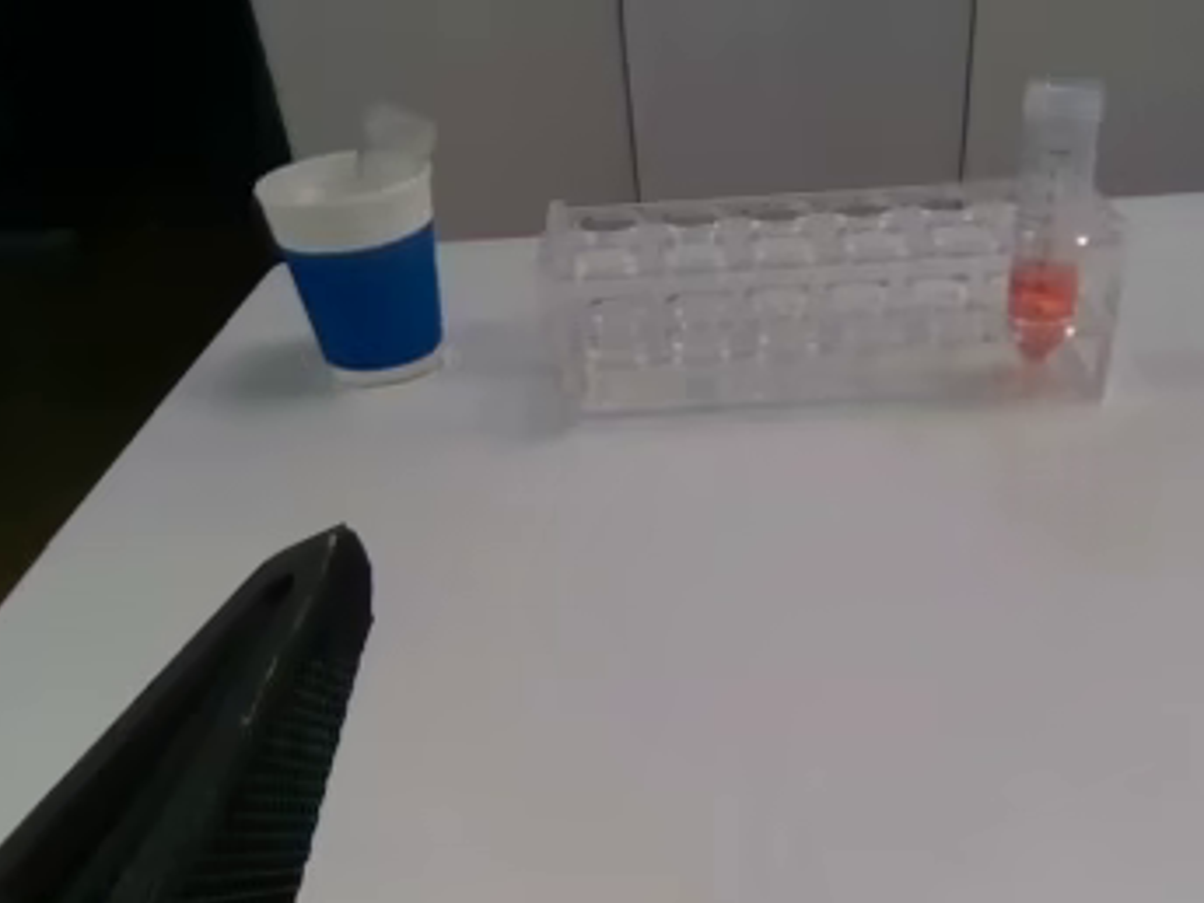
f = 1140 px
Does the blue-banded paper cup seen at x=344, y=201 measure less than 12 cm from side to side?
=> yes
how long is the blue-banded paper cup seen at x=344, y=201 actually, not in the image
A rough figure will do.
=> 11 cm
